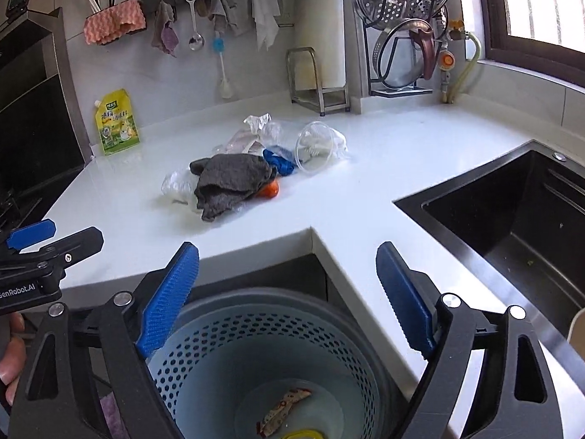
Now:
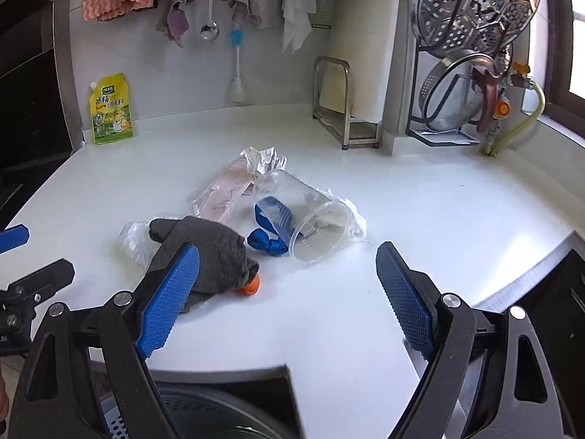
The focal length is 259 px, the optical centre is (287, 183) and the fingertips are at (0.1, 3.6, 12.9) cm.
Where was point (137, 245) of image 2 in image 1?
[180, 183]
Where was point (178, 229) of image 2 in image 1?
[214, 159]
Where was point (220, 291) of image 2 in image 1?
[253, 188]
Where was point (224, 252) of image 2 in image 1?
[251, 165]
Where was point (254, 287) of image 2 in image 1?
[276, 189]
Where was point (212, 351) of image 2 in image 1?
[254, 232]
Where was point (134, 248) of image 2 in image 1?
[179, 186]
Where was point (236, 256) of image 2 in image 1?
[260, 164]
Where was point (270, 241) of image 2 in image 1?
[280, 163]
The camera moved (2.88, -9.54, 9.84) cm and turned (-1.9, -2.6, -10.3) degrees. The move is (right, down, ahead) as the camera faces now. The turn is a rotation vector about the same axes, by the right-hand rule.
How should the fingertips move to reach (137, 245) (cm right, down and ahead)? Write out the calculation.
In image 1: (180, 183)
Lens distortion: too large to triangulate
Depth ≈ 22.0 cm
Right of the camera ≈ -15.0 cm
Down from the camera ≈ 6.1 cm
Offset = (right, down, depth) - fingertips = (-15.0, 6.1, 22.0) - (0.1, 3.6, 12.9) = (-15.1, 2.5, 9.1) cm
Between the fingers? no
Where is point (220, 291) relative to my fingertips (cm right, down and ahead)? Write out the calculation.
In image 1: (253, 188)
Lens distortion: too large to triangulate
Depth ≈ 18.7 cm
Right of the camera ≈ -5.3 cm
Down from the camera ≈ 8.5 cm
Offset = (right, down, depth) - fingertips = (-5.3, 8.5, 18.7) - (0.1, 3.6, 12.9) = (-5.4, 4.9, 5.8) cm
Between the fingers? no
